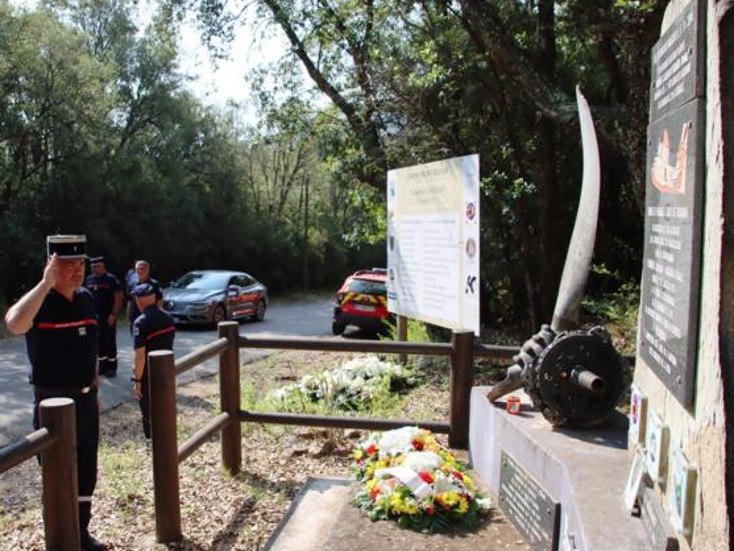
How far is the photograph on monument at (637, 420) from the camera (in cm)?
323.8
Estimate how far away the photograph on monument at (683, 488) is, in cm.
236.0
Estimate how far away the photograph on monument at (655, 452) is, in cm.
277.3
